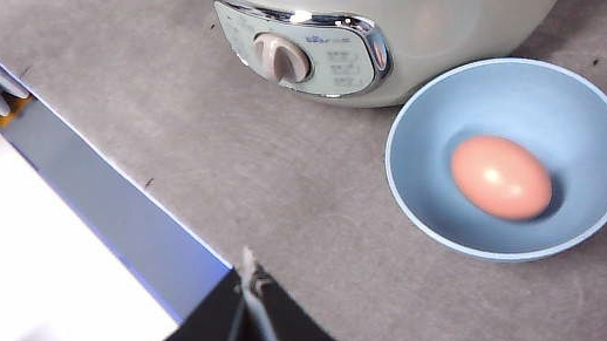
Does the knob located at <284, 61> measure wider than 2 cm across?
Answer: Yes
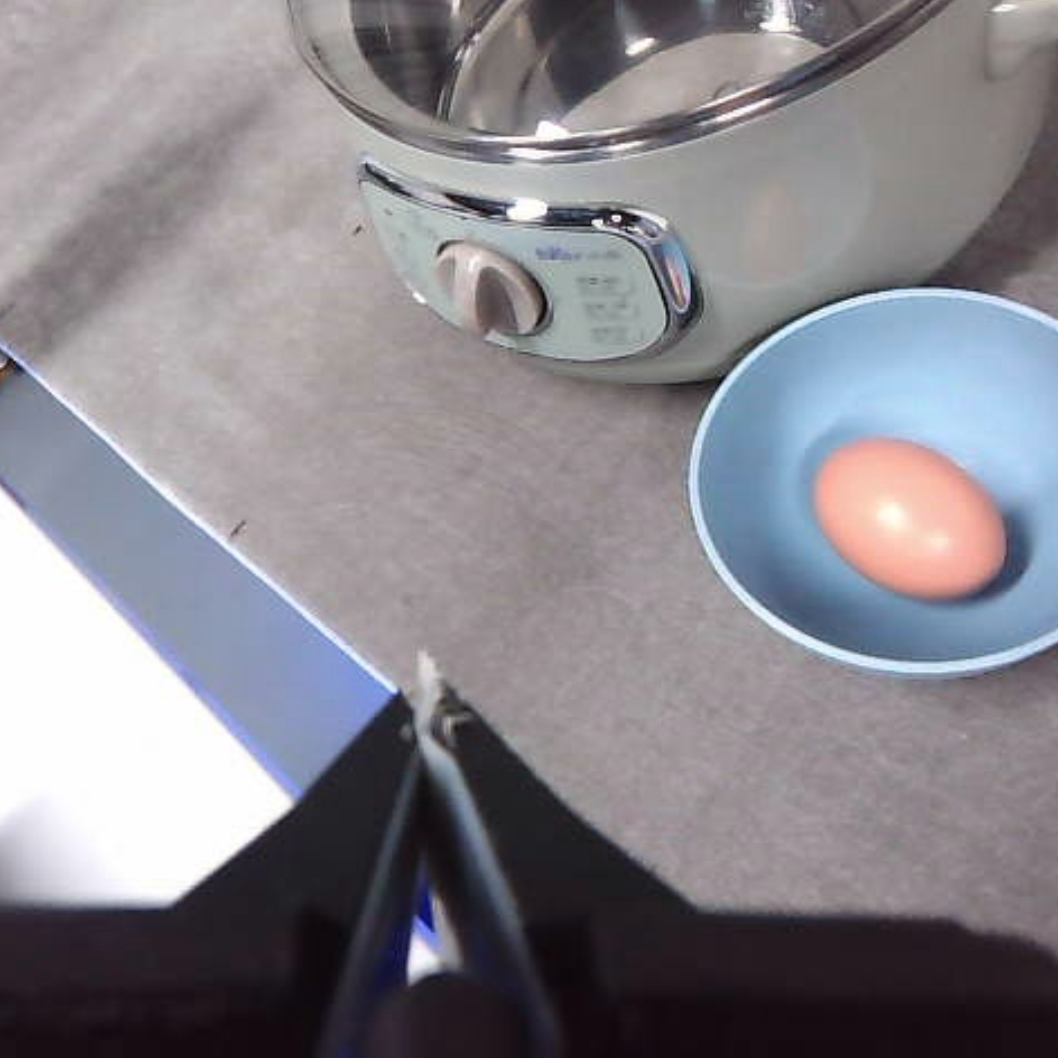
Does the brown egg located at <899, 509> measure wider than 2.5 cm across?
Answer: Yes
